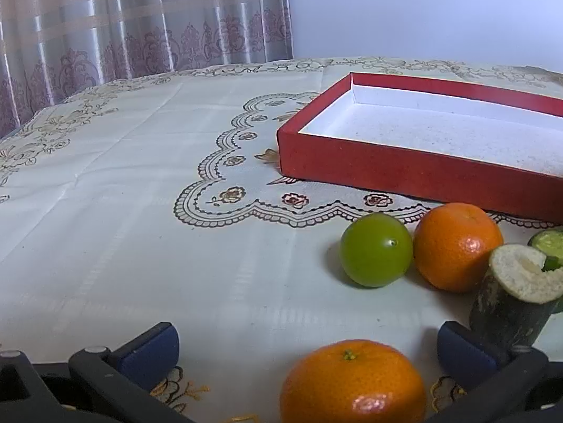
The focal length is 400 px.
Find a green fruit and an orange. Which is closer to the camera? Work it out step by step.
Green fruit: at (376, 246), depth ~ 16.8 cm
Orange: at (356, 385), depth ~ 10.0 cm
Compare the depths: 10.0 < 16.8
Closer: orange
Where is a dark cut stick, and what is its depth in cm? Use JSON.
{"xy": [517, 297], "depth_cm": 12.8}
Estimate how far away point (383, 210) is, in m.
0.236
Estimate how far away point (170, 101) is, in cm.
47.1
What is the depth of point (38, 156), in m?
0.361
